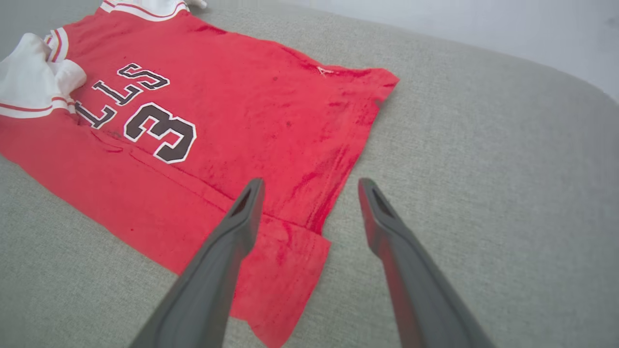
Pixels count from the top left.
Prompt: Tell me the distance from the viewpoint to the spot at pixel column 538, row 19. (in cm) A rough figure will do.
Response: about 37 cm

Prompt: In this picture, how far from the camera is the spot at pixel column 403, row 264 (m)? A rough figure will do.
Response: about 0.07 m

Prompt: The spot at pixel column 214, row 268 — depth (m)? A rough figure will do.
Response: about 0.07 m

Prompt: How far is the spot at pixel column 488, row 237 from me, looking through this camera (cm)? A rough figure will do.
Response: about 19 cm

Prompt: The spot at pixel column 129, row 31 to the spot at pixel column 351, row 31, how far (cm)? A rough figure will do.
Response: about 30 cm

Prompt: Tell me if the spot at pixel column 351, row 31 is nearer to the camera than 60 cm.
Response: yes

